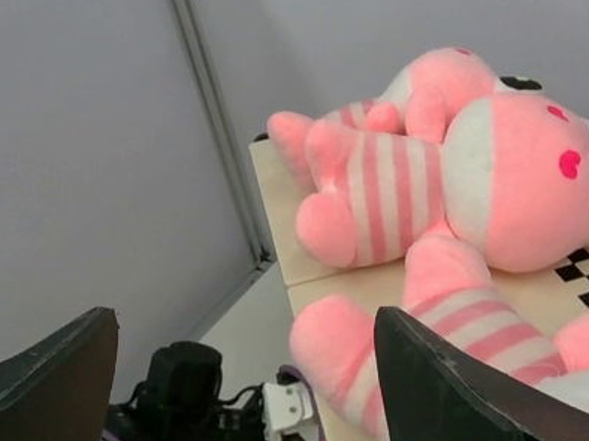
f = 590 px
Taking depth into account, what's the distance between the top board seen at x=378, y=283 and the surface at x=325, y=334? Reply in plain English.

Between the top board seen at x=378, y=283 and the surface at x=325, y=334, the distance is 12.6 cm.

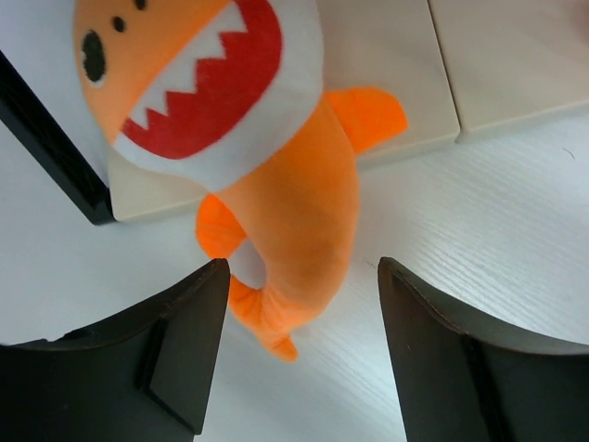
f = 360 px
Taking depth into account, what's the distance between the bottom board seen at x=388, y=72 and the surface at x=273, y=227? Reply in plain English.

Between the bottom board seen at x=388, y=72 and the surface at x=273, y=227, the distance is 11.9 cm.

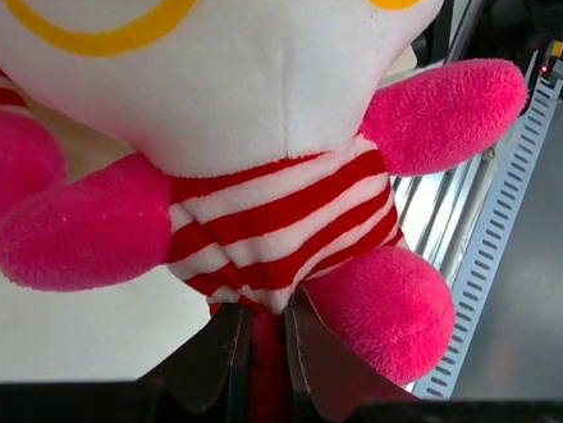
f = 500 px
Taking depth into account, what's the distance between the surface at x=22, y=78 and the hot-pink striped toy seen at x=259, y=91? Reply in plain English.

Between the surface at x=22, y=78 and the hot-pink striped toy seen at x=259, y=91, the distance is 5.3 cm.

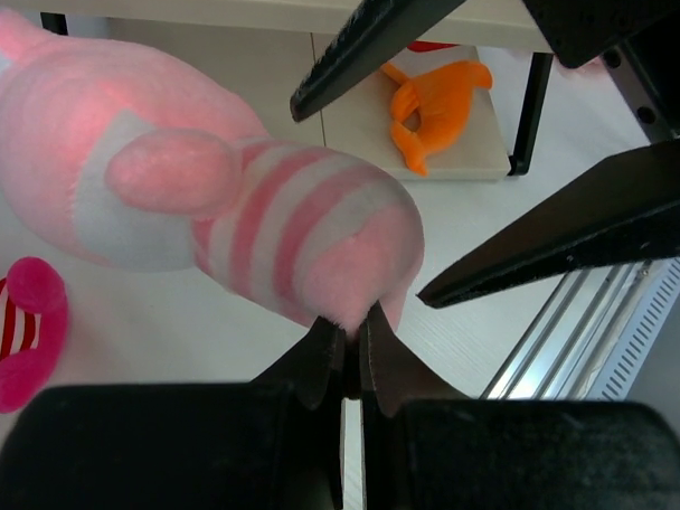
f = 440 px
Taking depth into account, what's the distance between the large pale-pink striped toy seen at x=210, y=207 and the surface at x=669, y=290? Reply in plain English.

Between the large pale-pink striped toy seen at x=210, y=207 and the surface at x=669, y=290, the distance is 62.6 cm.

